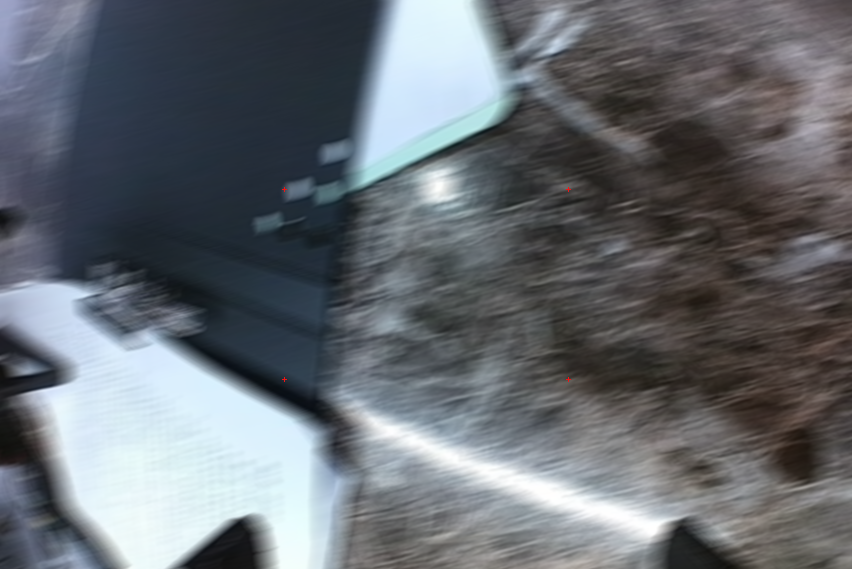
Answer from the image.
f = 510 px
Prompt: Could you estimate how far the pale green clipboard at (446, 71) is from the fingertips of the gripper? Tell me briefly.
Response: Something like 13.4 centimeters.

